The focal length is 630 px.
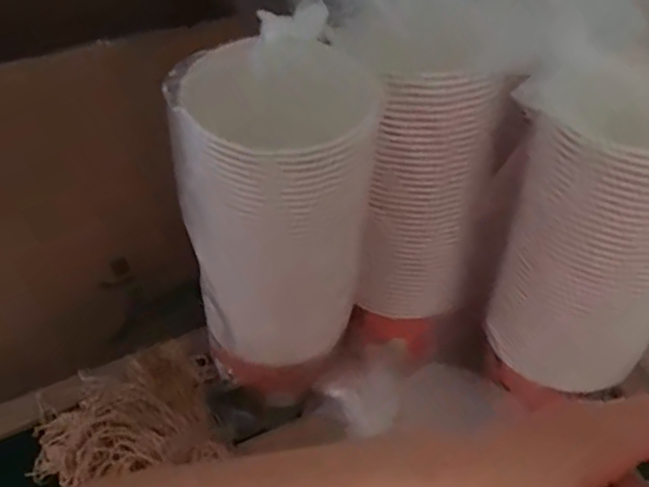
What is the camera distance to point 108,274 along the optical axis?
0.896m

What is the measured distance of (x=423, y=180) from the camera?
0.604m

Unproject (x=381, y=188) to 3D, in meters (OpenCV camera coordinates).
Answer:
(0.053, -0.051, 0.589)

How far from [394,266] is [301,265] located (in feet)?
0.361

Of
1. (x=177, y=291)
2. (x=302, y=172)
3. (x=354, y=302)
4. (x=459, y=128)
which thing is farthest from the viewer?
(x=177, y=291)

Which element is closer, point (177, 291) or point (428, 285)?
point (428, 285)

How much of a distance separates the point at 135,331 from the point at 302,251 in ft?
1.641

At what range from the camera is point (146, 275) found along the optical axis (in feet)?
3.013

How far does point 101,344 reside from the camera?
3.265ft

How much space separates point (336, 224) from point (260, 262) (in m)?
0.082

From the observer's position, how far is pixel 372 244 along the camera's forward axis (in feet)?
2.088

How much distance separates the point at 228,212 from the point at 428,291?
272 millimetres

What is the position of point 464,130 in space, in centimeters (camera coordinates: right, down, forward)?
(12.8, -10.3, 57.8)

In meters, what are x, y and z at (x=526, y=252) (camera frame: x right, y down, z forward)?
(0.192, 0.009, 0.599)

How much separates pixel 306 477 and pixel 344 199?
1.002 feet

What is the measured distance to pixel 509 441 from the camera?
29.2 cm

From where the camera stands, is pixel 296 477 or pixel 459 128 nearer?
pixel 296 477

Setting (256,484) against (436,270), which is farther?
(436,270)

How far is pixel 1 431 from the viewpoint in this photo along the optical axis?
2.452ft

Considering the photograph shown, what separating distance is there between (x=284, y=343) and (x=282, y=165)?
10.07 inches

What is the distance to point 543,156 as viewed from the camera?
1.743ft

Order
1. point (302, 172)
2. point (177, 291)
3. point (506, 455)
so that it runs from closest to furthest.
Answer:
point (506, 455) → point (302, 172) → point (177, 291)

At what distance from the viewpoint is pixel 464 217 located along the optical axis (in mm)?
646
